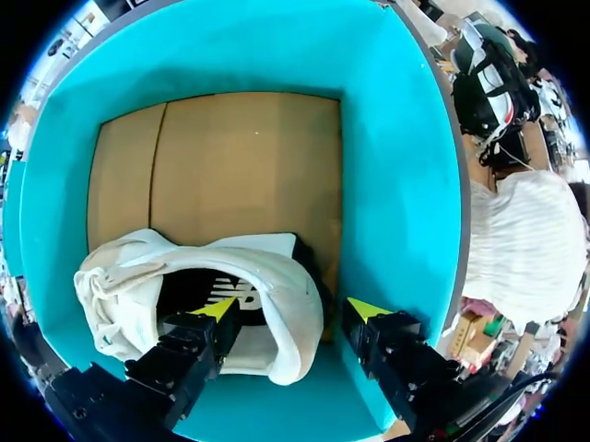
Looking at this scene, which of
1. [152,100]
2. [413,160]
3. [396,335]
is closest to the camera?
[396,335]

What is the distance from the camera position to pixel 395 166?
3.98 inches

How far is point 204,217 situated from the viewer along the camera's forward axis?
7.12 inches

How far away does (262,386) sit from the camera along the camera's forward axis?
0.121 metres

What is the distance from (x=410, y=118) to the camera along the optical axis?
79mm

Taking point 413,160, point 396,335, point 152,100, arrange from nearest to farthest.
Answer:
point 396,335
point 413,160
point 152,100

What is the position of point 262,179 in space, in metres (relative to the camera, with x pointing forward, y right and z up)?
(0.185, -0.030, 0.045)

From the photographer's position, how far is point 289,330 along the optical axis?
7.8cm

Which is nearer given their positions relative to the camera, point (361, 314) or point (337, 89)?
point (361, 314)

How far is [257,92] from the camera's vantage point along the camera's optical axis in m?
0.179

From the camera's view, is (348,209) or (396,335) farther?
(348,209)

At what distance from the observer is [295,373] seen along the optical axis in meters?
0.069

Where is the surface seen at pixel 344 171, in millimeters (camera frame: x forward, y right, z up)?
(188, 52, 54)

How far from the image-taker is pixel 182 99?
0.563ft

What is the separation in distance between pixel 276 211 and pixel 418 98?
0.152 metres

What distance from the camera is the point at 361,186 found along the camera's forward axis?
149 mm

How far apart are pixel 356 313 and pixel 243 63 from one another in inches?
8.41

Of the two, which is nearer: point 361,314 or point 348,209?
point 361,314

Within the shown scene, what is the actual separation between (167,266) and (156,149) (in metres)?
0.163

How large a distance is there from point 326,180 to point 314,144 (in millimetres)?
41

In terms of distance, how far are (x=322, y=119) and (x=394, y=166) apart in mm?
120

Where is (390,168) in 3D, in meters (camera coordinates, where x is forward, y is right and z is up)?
(0.106, 0.060, 0.036)

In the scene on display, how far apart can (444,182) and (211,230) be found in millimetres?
189
